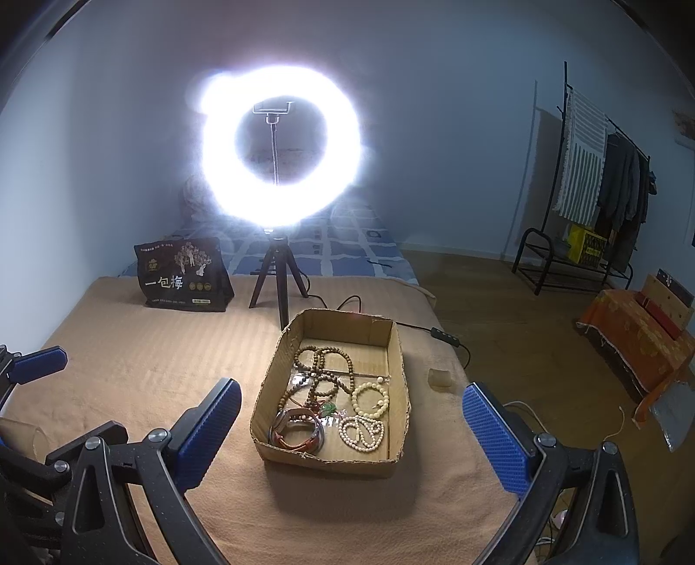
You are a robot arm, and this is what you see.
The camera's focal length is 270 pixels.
Which of the surface at (x=142, y=275) and the surface at (x=410, y=294) is the camera farther from? Answer: The surface at (x=410, y=294), by depth.
How far is the surface at (x=246, y=326) to the surface at (x=259, y=244)? Answer: Close to 487 mm.
How far back from the lens is the surface at (x=246, y=326)? Answer: Looks like 507 mm.
How far is it from the surface at (x=187, y=211) over to the surface at (x=451, y=382)? Answer: I get 1310 mm.
Distance from camera: which is greater, the surface at (x=187, y=211) or the surface at (x=453, y=388)? Answer: The surface at (x=187, y=211) is further away.
From where this photo was taken, how far away is the surface at (x=451, y=382)? Answer: Close to 405 mm.
what is distance between the surface at (x=453, y=388) and the surface at (x=410, y=294) Answer: Just about 311 mm.
